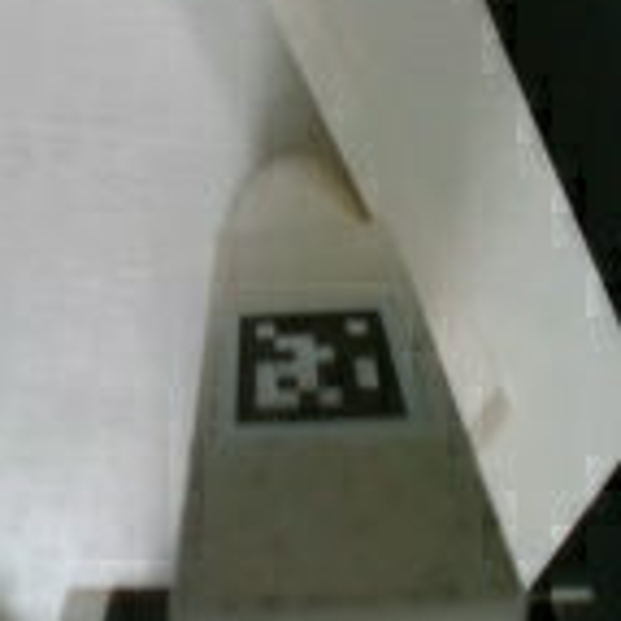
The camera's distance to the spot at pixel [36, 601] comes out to 16.0 cm.
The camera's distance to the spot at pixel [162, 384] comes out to 15.2 cm.
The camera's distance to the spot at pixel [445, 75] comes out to 11.8 cm.
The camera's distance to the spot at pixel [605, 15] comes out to 14.7 cm.
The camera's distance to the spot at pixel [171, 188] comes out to 14.4 cm.
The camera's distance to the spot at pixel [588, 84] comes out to 15.0 cm.
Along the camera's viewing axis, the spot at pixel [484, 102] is 12.0 cm out.
